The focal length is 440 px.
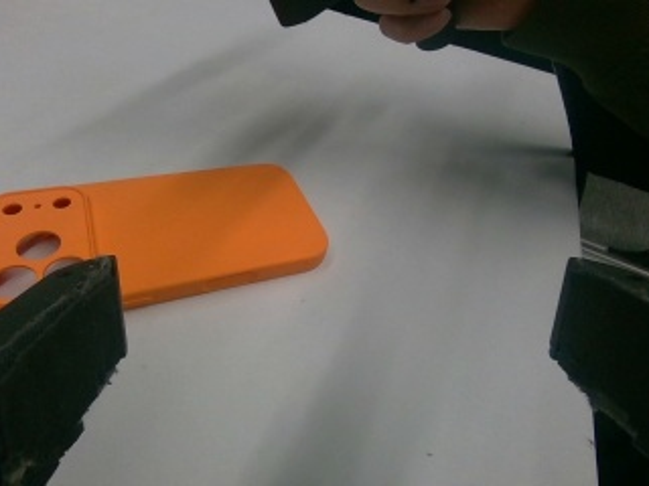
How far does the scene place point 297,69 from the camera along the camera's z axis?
37.0 cm

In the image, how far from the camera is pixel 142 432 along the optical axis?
14.9 cm

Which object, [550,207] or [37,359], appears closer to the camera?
[37,359]

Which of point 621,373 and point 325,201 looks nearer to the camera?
point 621,373

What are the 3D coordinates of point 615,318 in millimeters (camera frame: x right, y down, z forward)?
(50, 13, 78)

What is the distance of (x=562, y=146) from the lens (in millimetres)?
364

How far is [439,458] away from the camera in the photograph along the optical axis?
0.541 ft

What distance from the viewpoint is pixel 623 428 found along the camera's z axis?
0.252 feet

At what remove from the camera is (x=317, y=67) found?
381mm

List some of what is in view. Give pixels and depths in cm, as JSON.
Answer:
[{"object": "case", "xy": [163, 229], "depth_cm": 20.1}]

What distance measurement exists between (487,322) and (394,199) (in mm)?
93

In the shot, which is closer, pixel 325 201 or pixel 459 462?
pixel 459 462

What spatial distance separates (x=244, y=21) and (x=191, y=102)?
165 mm

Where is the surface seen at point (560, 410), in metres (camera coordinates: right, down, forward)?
(0.099, 0.070, 0.190)

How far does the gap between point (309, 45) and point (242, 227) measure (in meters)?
0.267

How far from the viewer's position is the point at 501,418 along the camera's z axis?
0.182 m

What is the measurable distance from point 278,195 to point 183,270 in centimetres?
7.1

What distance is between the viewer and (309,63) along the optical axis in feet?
1.256
